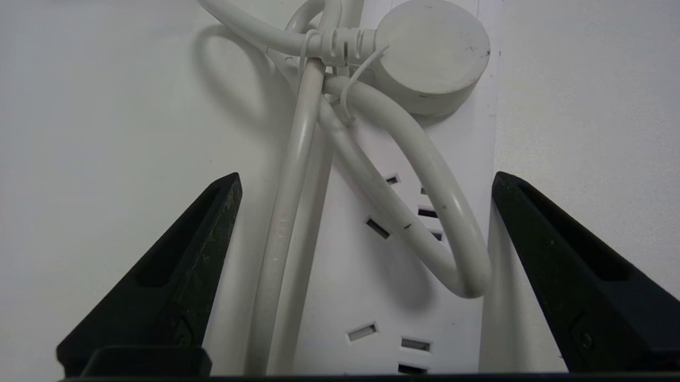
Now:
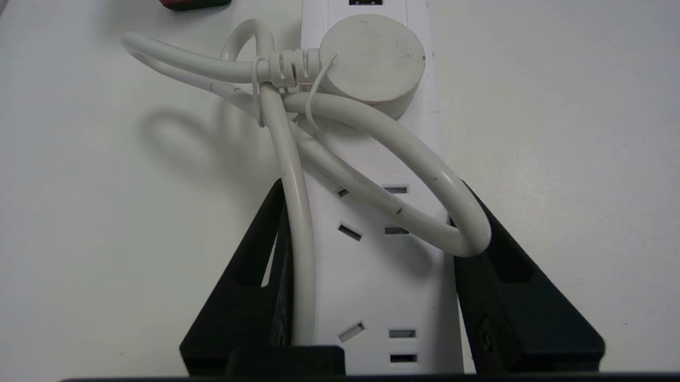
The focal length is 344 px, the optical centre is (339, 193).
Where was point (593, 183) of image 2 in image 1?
[626, 165]
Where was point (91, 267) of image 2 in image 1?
[36, 258]
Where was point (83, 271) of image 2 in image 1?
[27, 264]
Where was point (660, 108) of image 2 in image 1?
out of view
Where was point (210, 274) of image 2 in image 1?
hidden
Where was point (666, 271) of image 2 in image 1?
out of view
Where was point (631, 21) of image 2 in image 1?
out of view
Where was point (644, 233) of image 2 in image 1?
out of view
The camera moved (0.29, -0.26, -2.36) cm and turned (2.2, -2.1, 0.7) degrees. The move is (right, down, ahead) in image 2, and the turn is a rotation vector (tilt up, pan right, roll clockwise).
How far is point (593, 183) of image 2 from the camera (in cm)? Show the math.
In image 1: (626, 165)
Lens distortion: small
With the camera's turn undone = (626, 165) rotated by (-2.2, 2.1, -0.7) degrees = (647, 174)
Parallax in x = 647 − 593 = 54 px
Pixels from centre = 647 − 339 = 308 px
Depth = (focal length × move right − pixels from centre × move ahead) / parallax = (344 × 0.29 − 308 × (-2.36)) / 54 = (99.76 − (-726.88)) / 54 = 826.64 / 54 = 15.3 cm
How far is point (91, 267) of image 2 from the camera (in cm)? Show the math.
In image 1: (36, 258)
Lens distortion: small
With the camera's turn undone = (36, 258) rotated by (-2.2, 2.1, -0.7) degrees = (56, 273)
Parallax in x = 56 − 91 = -35 px
Pixels from centre = 56 − 339 = -283 px
Depth = (focal length × move right − pixels from centre × move ahead) / parallax = (344 × 0.29 − (-283) × (-2.36)) / (-35) = (99.76 − 667.88) / (-35) = -568.12 / (-35) = 16.2 cm
